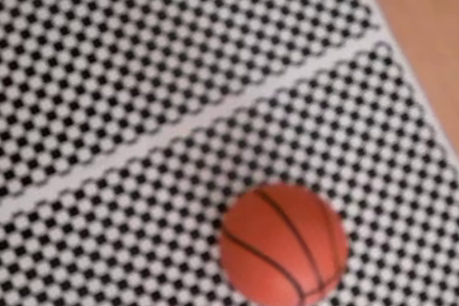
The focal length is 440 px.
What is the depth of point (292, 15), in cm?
23.9
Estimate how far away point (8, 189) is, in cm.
22.3
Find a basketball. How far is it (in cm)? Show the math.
Location: (282, 241)
Endpoints: (219, 246), (348, 246)
Size in pixels = 348 - 219 = 129 px
True size ≈ 6.1 cm
Depth = focal length * true size / size in pixels = 440 * 6.1 / 129 = 20.8 cm
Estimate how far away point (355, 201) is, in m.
0.244
